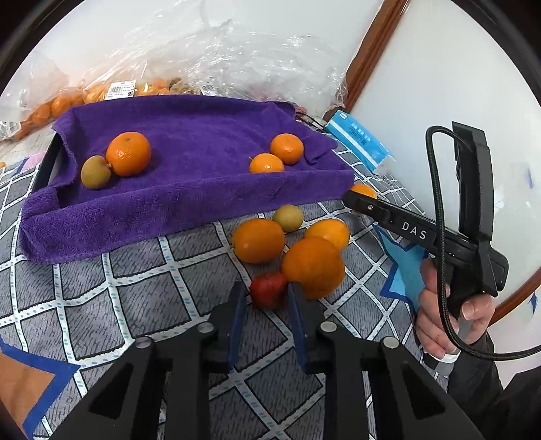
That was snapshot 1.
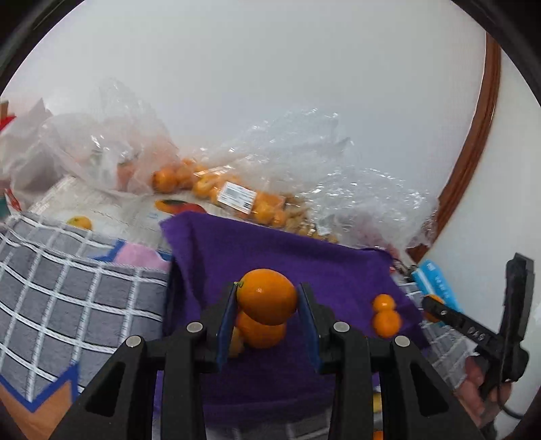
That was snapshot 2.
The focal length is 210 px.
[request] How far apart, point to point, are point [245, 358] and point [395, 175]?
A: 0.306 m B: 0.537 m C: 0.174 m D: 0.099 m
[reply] B: 0.537 m
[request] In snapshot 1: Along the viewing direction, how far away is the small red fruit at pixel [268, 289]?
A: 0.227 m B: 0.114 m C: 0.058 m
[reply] B: 0.114 m
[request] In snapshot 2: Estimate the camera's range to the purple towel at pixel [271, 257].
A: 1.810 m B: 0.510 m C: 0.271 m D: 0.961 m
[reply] C: 0.271 m
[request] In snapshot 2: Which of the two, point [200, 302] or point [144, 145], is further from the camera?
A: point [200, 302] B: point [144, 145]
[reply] B: point [144, 145]
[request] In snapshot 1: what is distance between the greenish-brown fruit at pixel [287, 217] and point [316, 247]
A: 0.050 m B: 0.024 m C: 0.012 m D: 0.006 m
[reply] A: 0.050 m
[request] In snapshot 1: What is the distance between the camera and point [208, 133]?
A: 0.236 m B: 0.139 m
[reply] A: 0.236 m
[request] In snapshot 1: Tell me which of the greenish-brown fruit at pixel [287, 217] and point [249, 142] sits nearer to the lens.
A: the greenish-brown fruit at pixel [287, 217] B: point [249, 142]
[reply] A: the greenish-brown fruit at pixel [287, 217]
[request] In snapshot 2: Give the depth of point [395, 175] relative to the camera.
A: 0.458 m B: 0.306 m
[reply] A: 0.458 m
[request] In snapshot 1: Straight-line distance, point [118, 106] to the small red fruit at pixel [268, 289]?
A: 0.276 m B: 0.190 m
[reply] A: 0.276 m
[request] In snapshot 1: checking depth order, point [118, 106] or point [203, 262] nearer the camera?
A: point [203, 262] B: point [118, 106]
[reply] A: point [203, 262]
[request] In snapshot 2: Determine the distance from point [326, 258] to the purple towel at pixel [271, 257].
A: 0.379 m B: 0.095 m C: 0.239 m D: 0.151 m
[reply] B: 0.095 m
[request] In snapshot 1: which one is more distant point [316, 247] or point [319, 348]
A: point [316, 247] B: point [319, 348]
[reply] A: point [316, 247]
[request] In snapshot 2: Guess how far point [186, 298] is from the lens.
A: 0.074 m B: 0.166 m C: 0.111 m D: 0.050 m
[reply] B: 0.166 m
